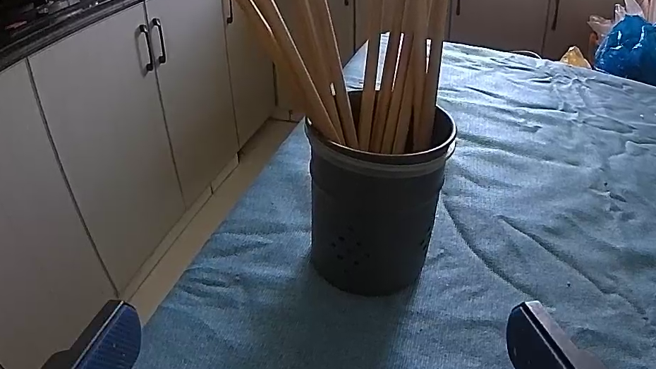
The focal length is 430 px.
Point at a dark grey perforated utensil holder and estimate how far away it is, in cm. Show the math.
Pixel: (375, 204)
Endpoints: (311, 205), (439, 200)
Apparent size = √((439 − 311)² + (205 − 200)²) = 128 px
True size ≈ 7.0 cm
Depth = focal length × true size ÷ apparent size = 430 × 7.0 ÷ 128 = 23.5 cm
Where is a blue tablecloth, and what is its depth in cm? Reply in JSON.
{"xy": [576, 215], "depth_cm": 31.4}
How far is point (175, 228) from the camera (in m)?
1.32
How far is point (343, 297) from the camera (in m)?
0.25
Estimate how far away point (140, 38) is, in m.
0.99
